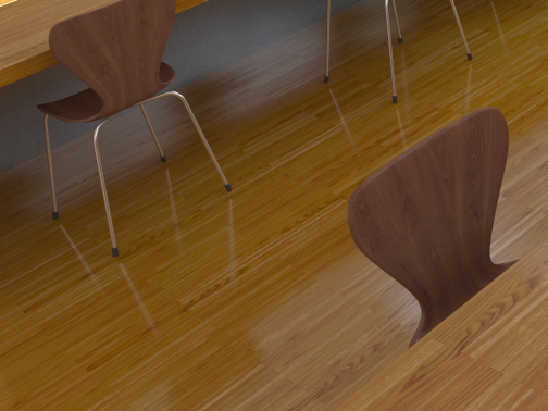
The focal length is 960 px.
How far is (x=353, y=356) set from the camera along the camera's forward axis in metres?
2.24

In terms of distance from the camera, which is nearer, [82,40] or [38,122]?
[82,40]

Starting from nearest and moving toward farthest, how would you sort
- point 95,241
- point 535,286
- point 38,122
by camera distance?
point 535,286 < point 95,241 < point 38,122

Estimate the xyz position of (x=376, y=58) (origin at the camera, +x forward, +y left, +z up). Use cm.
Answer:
(370, -40, 57)

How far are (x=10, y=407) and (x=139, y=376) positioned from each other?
300mm

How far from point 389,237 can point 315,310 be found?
2.90ft

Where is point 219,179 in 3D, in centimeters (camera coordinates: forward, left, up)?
(310, 17, 8)

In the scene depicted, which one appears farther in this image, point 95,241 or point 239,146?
point 239,146

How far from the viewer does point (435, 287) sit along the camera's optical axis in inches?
65.1

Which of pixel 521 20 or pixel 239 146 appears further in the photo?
pixel 521 20

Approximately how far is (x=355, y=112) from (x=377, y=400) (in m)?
2.18

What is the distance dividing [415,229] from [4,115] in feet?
7.09

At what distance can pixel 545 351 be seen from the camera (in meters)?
1.24

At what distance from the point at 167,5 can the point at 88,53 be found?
0.88ft

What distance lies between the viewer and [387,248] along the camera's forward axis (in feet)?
5.13

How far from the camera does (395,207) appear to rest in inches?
61.6

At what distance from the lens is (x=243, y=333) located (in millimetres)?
2403

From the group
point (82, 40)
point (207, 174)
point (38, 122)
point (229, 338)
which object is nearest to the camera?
point (229, 338)

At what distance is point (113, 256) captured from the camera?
9.30 feet

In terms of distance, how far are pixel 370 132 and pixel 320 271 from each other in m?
0.77

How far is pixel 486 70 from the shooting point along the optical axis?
135 inches

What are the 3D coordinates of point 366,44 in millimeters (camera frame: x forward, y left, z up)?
(3845, -373, 651)

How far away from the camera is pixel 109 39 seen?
103 inches
